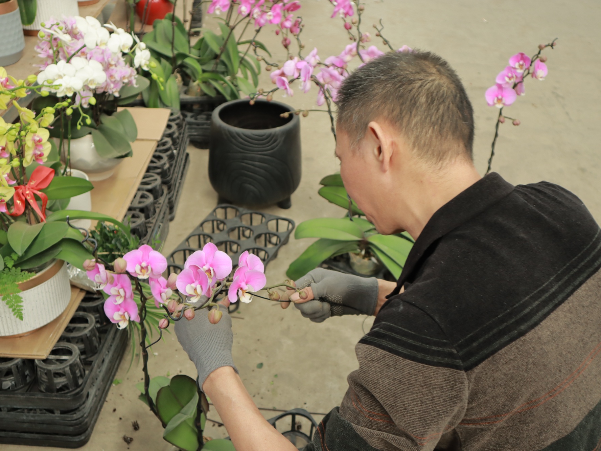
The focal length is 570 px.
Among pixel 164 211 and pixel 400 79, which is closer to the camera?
pixel 400 79

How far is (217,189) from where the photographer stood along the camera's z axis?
2232 millimetres

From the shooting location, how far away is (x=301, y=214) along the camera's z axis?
2315 mm

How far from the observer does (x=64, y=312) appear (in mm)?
1352

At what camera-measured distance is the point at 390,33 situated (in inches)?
167

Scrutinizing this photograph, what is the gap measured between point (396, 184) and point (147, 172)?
4.47 ft

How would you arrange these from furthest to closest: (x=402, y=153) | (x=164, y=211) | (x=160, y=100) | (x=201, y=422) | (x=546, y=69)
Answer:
1. (x=160, y=100)
2. (x=164, y=211)
3. (x=546, y=69)
4. (x=201, y=422)
5. (x=402, y=153)

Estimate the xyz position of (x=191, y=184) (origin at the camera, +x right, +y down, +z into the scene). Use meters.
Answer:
(-0.47, -0.17, 2.45)

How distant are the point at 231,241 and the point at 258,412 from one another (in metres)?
1.14

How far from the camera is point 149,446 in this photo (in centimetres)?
142

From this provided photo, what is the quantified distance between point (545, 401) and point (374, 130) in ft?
1.48

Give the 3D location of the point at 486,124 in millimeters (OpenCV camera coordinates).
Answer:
(1017, -550, 3105)

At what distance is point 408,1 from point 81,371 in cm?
458

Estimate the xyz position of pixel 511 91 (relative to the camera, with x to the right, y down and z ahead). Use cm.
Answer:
(55, -34, 147)

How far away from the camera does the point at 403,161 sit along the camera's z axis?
0.87m

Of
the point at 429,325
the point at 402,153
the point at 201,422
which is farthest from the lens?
the point at 201,422

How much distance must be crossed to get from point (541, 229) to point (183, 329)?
0.63m

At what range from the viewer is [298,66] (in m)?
1.46

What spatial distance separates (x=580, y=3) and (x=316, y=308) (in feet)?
17.5

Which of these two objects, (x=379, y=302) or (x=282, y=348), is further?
(x=282, y=348)

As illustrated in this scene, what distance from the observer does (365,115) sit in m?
0.90

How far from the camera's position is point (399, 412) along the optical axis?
73cm

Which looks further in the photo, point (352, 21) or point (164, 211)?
point (164, 211)
